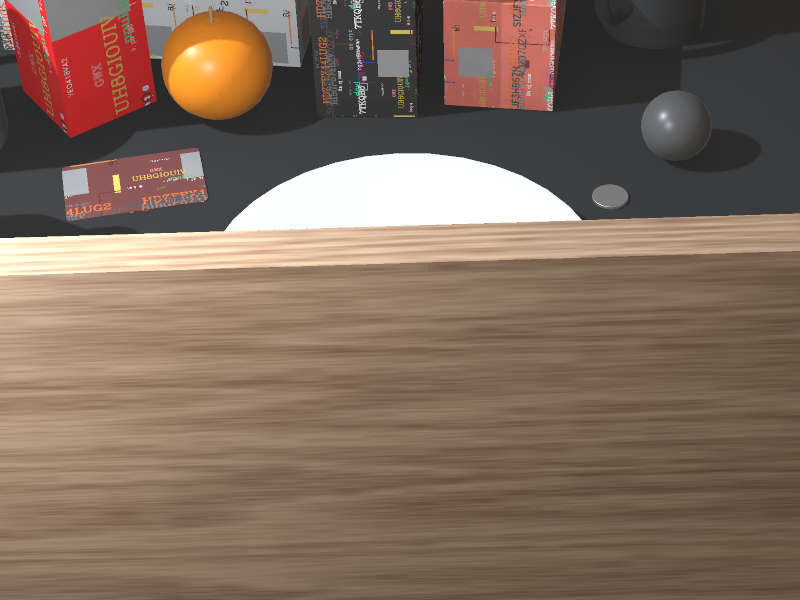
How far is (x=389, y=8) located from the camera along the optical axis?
1061 mm

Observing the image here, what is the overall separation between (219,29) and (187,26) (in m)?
0.022

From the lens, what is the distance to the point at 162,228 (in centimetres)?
104.3

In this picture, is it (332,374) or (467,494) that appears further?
(467,494)

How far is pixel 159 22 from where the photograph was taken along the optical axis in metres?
1.152

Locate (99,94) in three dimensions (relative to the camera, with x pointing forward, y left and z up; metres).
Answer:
(1.105, 0.191, 0.130)

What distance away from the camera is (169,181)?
3.525ft

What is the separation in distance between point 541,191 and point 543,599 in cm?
35.5

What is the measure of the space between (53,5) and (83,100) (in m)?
0.074

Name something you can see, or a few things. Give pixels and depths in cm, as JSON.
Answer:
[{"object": "card", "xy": [133, 184], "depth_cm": 107.3}, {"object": "coin", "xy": [610, 196], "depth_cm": 104.9}]

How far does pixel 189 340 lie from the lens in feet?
2.053

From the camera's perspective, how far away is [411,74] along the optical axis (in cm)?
109.4

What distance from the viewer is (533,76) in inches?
43.31

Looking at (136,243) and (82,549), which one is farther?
(82,549)

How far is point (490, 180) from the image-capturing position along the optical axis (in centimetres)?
104.2

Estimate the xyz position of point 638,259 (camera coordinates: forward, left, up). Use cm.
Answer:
(60.2, -8.2, 1.4)

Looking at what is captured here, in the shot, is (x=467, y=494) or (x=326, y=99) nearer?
(x=467, y=494)

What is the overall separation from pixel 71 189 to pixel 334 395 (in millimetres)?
473
